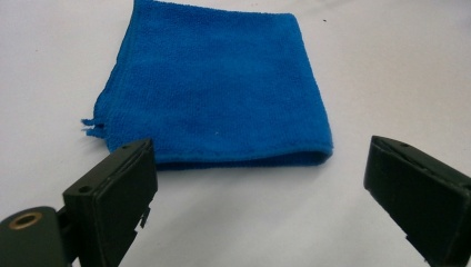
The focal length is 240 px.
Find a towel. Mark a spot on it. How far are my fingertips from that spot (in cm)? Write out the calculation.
Where the fingertips would meet: at (256, 149), depth ≈ 11.4 cm
Towel: at (211, 90), depth ≈ 17.5 cm
Ahead = object depth - fingertip depth = 17.5 - 11.4 = 6.1 cm
Right of the fingertips ≈ -2.7 cm
Down from the fingertips ≈ -3.9 cm
Distance = sqrt(ahead^2 + right^2 + down^2) = sqrt(6.1^2 + (-2.7)^2 + (-3.9)^2) = 7.7 cm
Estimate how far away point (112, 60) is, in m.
0.208
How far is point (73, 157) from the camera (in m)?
0.157
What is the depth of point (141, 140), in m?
0.090
